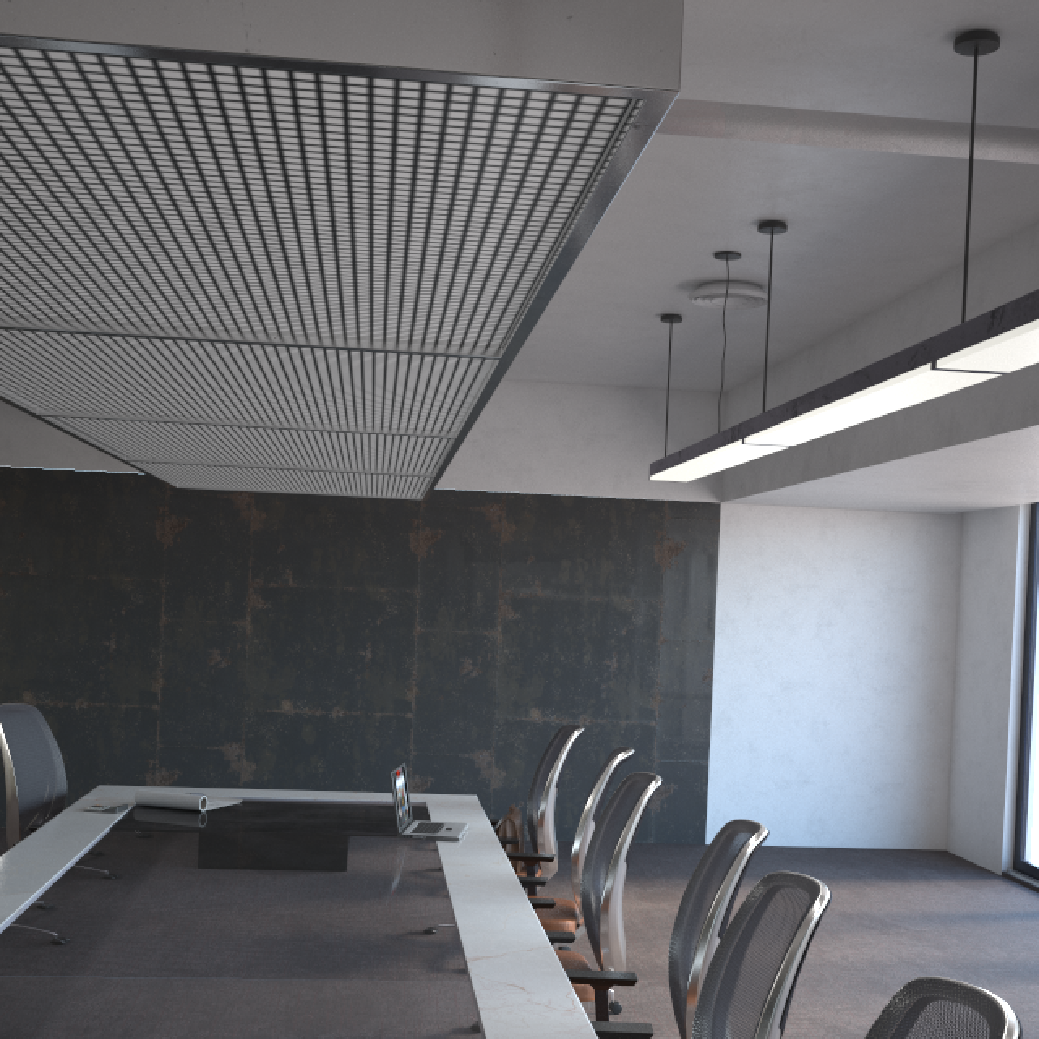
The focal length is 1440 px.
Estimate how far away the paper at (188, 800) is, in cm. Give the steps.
Opposite edges: (134, 794), (238, 804)
True size ~ 49.0 cm
Size in pixels = sqrt((238 - 134)**2 + (804 - 794)**2) = 104 px
Depth = focal length * true size / size in pixels = 1440 * 49.0 / 104 = 678.5 cm
